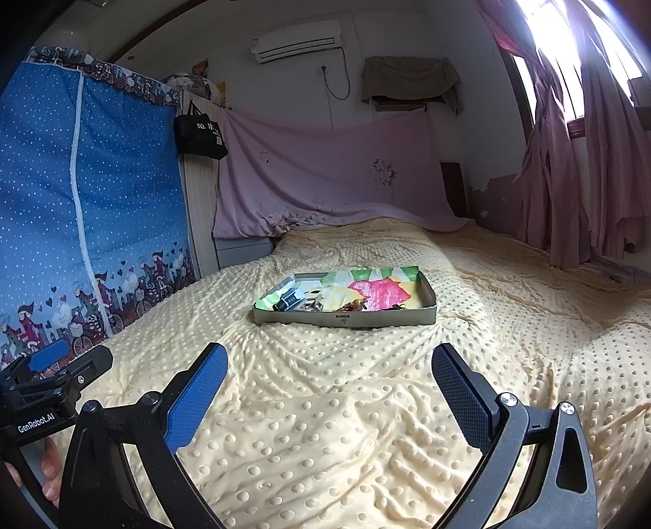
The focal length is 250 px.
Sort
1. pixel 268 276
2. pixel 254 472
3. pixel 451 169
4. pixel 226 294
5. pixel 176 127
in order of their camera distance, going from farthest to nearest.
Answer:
pixel 451 169 → pixel 176 127 → pixel 268 276 → pixel 226 294 → pixel 254 472

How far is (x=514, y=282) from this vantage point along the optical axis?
2.088 ft

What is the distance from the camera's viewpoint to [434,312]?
390 millimetres

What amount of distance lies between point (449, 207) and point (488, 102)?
2.841 ft

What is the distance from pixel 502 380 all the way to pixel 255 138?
2.11 meters

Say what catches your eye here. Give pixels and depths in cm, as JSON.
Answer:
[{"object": "shallow grey tray", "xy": [346, 320], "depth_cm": 42.5}, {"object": "dark teal hair clip", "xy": [290, 299], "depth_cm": 47.5}]

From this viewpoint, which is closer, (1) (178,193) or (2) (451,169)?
(1) (178,193)

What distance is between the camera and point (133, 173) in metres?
0.83

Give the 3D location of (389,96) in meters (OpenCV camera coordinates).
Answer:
(0.472, -1.356, 1.517)

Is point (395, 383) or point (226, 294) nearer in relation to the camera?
point (395, 383)

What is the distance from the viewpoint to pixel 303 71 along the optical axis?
162.9cm

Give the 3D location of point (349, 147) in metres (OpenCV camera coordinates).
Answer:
(0.172, -0.971, 1.748)

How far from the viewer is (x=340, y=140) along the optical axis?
1748 mm

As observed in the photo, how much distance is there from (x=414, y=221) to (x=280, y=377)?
1.37 metres

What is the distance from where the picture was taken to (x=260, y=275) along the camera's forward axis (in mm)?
762

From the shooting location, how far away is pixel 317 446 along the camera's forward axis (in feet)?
0.63

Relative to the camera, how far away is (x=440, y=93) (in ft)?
4.64

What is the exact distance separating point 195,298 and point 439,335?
57.3cm
